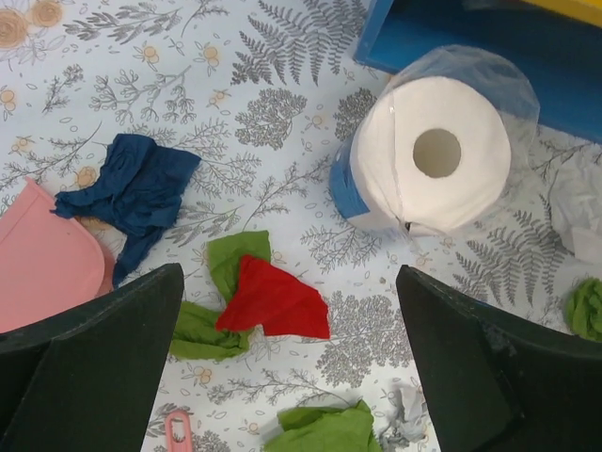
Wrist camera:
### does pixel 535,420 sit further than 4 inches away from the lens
no

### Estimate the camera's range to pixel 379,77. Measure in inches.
approximately 14.2 inches

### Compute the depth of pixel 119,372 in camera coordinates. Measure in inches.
approximately 3.9 inches

